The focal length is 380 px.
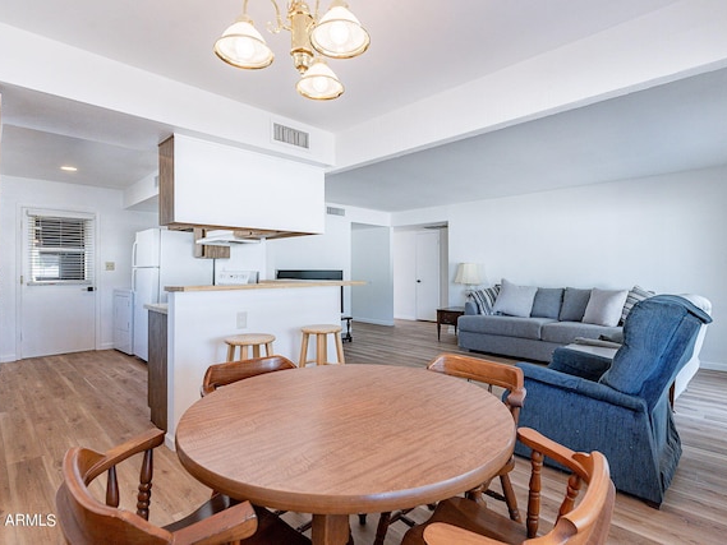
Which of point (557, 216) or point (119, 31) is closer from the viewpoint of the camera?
point (119, 31)

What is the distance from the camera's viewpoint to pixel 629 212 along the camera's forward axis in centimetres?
504

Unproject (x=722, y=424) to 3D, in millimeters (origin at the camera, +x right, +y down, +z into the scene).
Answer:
(2702, 1144, 2826)

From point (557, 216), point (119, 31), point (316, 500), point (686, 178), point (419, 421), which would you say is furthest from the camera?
point (557, 216)

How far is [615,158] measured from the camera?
4.08m

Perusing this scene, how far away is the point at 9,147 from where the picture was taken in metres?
3.87

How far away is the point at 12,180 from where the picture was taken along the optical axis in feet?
16.5

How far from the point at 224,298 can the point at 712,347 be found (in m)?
5.43

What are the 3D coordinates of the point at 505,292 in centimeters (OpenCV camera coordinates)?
(209, 30, 561)

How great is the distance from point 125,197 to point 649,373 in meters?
6.52

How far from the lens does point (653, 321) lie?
5.98ft

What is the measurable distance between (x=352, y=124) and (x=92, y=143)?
2.53 meters

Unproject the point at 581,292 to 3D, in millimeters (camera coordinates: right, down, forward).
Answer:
(2932, 275, 5087)

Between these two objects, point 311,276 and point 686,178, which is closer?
point 686,178

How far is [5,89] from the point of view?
2052mm

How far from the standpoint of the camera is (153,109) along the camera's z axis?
96.2 inches

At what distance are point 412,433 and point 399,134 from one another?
94.9 inches

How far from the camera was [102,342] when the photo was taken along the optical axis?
18.8 feet

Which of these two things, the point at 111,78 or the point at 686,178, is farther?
the point at 686,178

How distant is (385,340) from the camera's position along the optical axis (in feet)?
20.6

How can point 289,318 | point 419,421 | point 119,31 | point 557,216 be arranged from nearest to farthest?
point 419,421, point 119,31, point 289,318, point 557,216

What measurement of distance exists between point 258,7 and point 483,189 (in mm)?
4483

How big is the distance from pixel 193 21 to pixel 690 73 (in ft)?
7.80
